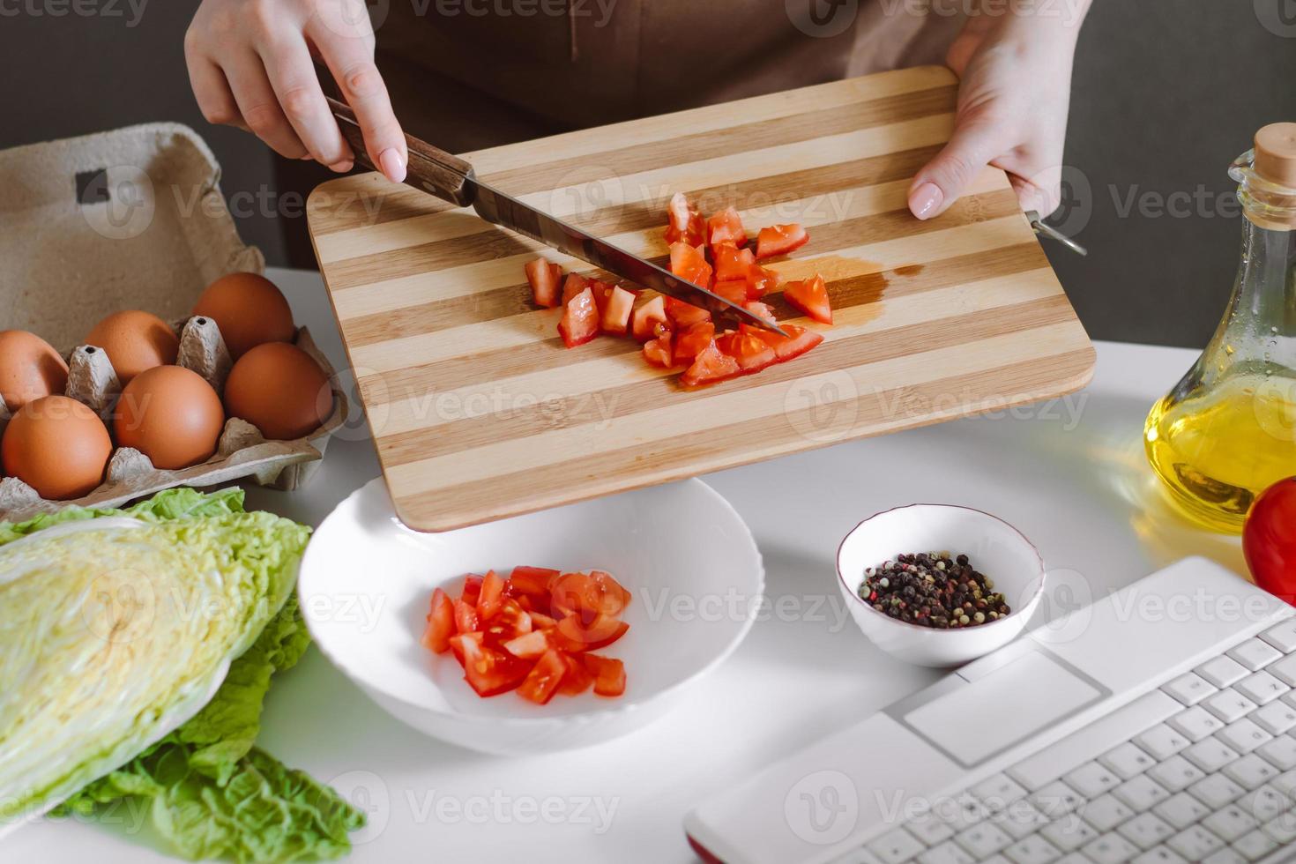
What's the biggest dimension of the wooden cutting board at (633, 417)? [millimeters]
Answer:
308mm
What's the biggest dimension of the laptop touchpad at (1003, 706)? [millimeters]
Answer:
65mm
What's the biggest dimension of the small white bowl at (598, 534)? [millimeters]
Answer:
185mm
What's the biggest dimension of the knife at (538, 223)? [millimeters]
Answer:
232mm
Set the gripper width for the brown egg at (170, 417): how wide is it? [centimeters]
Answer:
4.5cm
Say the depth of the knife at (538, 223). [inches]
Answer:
31.0in
